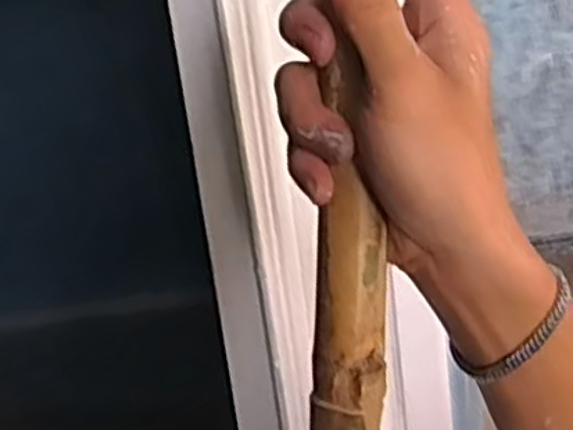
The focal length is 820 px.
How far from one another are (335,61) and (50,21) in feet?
8.191

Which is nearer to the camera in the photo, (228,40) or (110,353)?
(228,40)

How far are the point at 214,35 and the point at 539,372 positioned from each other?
0.246 m

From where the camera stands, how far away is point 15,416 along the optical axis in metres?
2.717

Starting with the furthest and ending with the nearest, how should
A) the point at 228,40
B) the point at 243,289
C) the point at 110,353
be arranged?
1. the point at 110,353
2. the point at 243,289
3. the point at 228,40

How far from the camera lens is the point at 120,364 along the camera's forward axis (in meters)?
2.630

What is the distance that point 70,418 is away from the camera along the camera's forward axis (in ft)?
8.067

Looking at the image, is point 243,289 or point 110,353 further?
point 110,353

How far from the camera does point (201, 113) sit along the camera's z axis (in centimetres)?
47.4

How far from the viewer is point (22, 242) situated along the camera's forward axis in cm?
286.8

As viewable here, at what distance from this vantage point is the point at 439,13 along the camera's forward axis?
30.6 cm

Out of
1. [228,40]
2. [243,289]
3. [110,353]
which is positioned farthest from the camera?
[110,353]

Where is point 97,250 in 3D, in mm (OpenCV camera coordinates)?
(-577, 113, 2912)

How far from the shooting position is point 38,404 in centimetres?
273.9

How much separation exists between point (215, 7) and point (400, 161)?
0.652 ft

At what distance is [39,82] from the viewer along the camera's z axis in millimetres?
2717

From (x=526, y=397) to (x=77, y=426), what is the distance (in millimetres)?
2252

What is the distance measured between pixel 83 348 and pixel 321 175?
2.505m

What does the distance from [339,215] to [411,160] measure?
0.042 m

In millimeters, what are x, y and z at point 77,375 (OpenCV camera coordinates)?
(-561, 454, 2570)

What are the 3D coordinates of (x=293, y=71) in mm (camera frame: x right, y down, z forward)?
(5, -57, 332)

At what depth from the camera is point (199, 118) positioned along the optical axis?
476 millimetres
